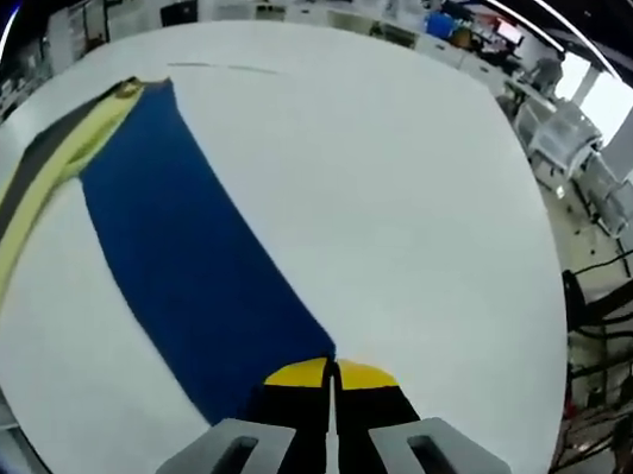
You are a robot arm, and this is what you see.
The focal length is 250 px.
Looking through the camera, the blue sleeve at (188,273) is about 6 inches away.
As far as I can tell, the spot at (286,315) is 5 inches from the camera.
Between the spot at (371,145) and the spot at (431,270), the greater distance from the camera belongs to the spot at (371,145).
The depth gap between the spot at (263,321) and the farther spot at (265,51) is 12 inches.
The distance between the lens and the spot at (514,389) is 5 inches.
